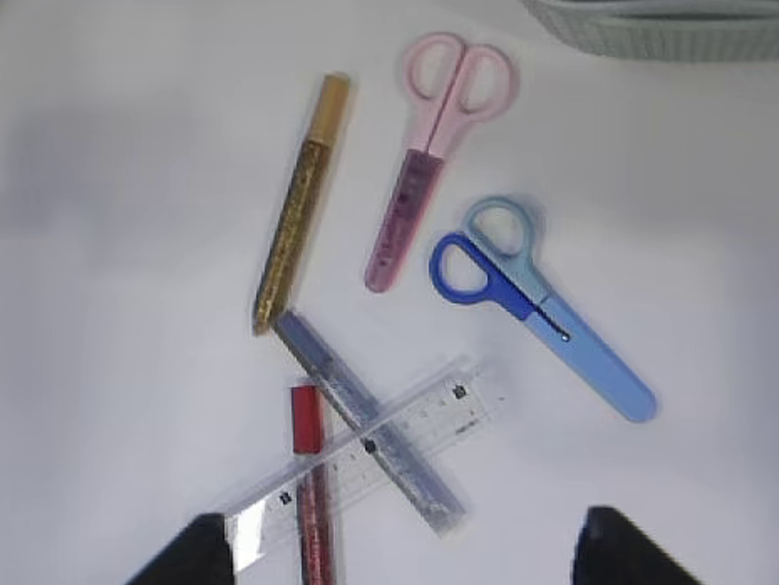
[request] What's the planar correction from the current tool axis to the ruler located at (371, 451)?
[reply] Move the gripper 0.3 inches to the left and 4.9 inches down.
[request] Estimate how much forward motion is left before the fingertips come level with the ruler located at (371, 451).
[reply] I'd say 9.1 inches.
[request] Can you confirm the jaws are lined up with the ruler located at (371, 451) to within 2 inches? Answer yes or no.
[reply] No
